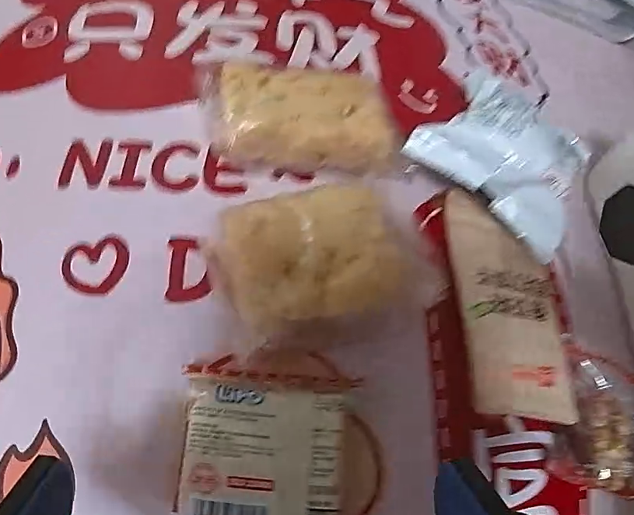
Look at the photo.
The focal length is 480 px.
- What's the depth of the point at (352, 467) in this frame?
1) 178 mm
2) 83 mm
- 1) 178 mm
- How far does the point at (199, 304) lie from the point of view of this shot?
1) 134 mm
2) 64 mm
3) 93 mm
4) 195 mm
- 4) 195 mm
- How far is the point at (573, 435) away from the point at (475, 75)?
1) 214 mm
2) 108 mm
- 1) 214 mm
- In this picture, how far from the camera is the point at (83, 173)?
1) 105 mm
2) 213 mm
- 2) 213 mm
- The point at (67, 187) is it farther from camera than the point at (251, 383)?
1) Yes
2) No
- 1) Yes
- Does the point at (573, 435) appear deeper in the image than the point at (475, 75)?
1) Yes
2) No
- 2) No
